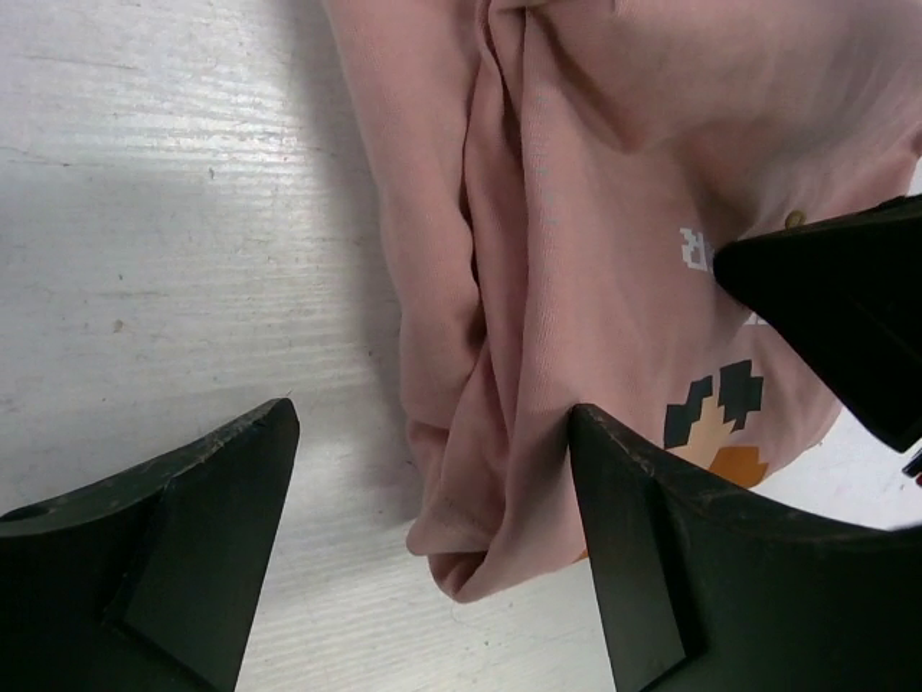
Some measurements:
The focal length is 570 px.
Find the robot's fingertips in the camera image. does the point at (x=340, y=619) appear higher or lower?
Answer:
Lower.
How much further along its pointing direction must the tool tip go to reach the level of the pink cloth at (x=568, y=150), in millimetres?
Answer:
~42 millimetres.
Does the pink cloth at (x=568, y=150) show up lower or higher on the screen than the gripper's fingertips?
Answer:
Higher.
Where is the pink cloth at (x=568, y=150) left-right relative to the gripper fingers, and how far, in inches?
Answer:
1.3 inches to the right.
